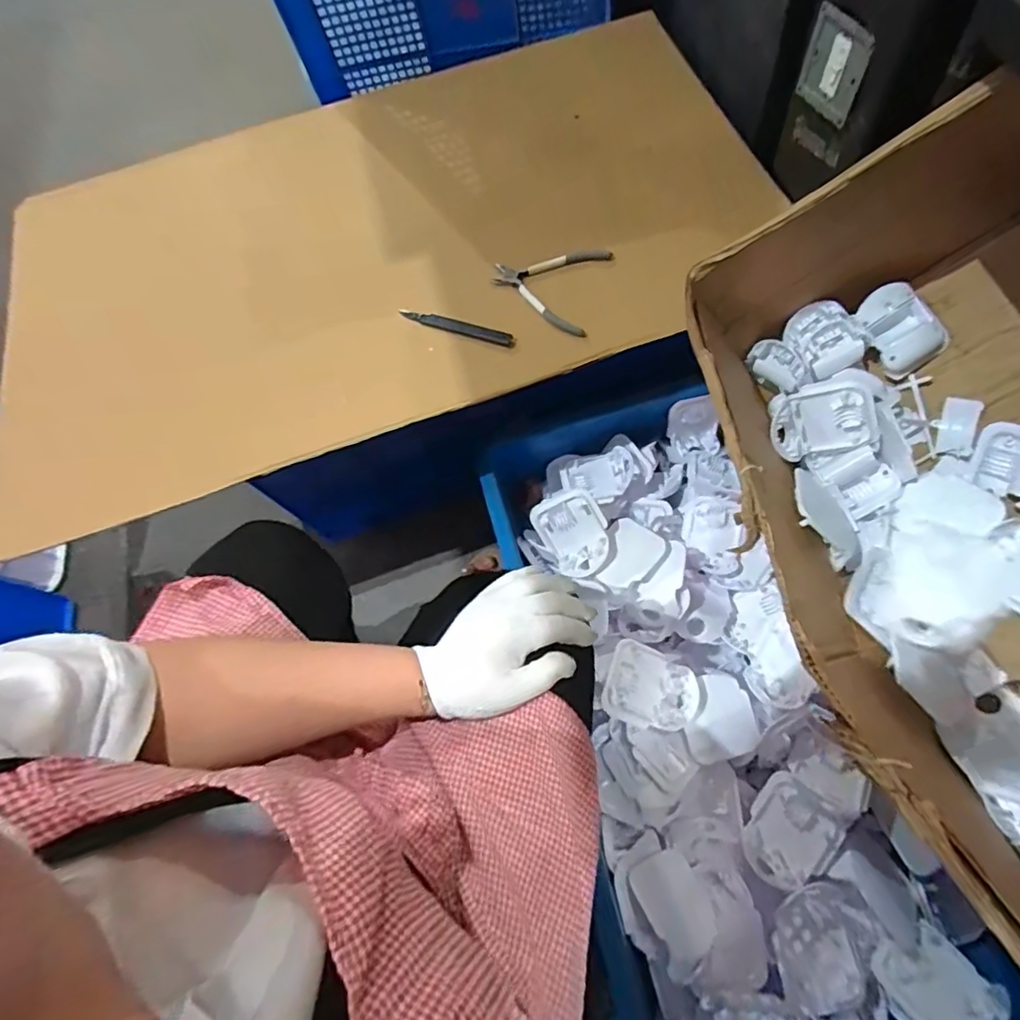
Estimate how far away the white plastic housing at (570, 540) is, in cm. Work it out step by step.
Endpoints: (553, 494), (596, 574)
True span: about 11.8 cm
Span in the image = sqrt((596 - 553)^2 + (574 - 494)^2) = 91 px
Focal length: about 570 px
Depth = focal length * true span / span in the image = 570 * 11.8 / 91 = 73.9 cm
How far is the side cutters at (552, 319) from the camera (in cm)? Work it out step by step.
Endpoints: (492, 281), (613, 255)
True span: about 15.3 cm
Span in the image = sqrt((613 - 492)^2 + (281 - 255)^2) = 124 px
Depth = focal length * true span / span in the image = 570 * 15.3 / 124 = 70.3 cm
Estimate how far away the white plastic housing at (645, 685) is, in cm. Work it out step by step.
Endpoints: (606, 672), (699, 711)
True span: about 11.9 cm
Span in the image = sqrt((699 - 606)^2 + (711 - 672)^2) = 101 px
Depth = focal length * true span / span in the image = 570 * 11.9 / 101 = 67.2 cm
